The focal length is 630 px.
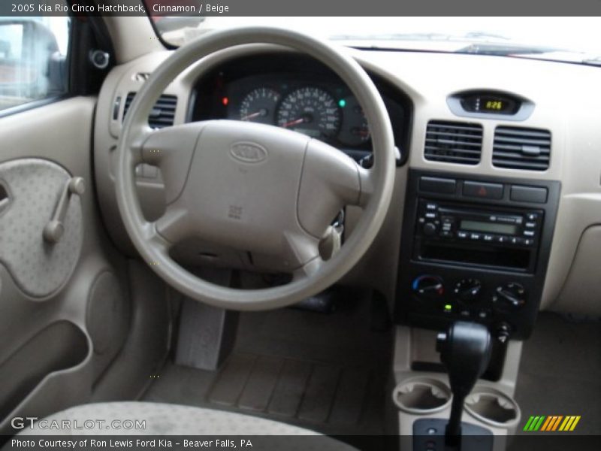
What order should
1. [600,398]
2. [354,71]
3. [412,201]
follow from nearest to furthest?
1. [354,71]
2. [412,201]
3. [600,398]

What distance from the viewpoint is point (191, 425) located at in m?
1.20

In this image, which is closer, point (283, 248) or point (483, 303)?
point (283, 248)

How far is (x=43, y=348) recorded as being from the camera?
5.28ft

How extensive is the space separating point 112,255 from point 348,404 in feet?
2.91

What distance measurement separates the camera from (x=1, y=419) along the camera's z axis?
143cm

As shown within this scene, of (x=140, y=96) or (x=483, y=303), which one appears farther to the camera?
(x=483, y=303)

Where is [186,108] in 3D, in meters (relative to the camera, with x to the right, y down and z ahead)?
(-0.31, -0.31, 1.69)

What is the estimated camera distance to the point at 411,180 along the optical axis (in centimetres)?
156

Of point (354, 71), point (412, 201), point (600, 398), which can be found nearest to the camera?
point (354, 71)

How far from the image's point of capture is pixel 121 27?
1.80m

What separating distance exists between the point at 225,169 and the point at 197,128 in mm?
109

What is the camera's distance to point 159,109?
1.71 m

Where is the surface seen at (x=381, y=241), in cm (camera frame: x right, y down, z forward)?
(22, 4, 169)

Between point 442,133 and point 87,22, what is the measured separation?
40.6 inches

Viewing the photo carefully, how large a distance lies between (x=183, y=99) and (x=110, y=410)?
850 millimetres

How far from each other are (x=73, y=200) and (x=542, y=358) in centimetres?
167

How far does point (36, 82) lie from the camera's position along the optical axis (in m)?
1.68

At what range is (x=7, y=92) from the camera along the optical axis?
1.56 meters

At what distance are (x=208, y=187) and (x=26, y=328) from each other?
0.67m

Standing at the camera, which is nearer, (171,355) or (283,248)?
(283,248)

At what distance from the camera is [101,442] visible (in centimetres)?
113

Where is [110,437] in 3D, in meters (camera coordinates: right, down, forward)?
(-0.35, 0.39, 1.15)
